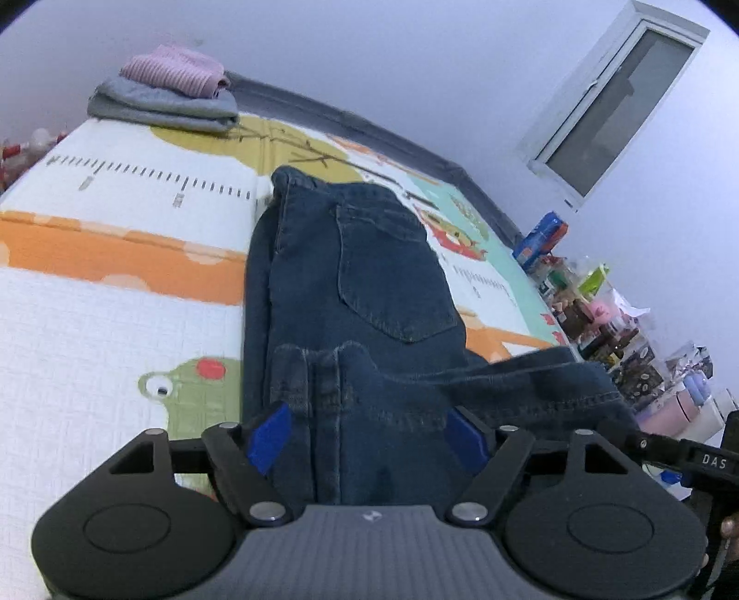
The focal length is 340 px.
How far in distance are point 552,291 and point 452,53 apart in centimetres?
155.9

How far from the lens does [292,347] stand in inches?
8.83

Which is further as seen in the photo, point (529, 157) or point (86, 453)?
point (529, 157)

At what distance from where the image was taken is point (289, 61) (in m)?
1.285

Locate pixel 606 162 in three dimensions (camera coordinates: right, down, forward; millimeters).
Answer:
(1182, -814, 1291)

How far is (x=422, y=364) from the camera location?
0.279m

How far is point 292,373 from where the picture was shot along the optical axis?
20.5 centimetres

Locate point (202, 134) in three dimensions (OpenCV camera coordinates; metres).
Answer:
(-0.254, -0.287, 0.419)

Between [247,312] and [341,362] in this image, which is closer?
[341,362]

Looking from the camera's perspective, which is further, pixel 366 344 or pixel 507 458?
pixel 366 344

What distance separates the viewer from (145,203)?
273mm

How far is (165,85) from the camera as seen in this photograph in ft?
1.197

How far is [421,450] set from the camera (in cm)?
22.6

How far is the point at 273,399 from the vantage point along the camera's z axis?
0.196 meters

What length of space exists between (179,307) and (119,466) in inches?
7.20

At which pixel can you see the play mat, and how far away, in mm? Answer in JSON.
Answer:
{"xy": [116, 333], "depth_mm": 186}

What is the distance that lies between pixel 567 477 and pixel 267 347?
19.3 centimetres

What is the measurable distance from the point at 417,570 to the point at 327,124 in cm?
186.0
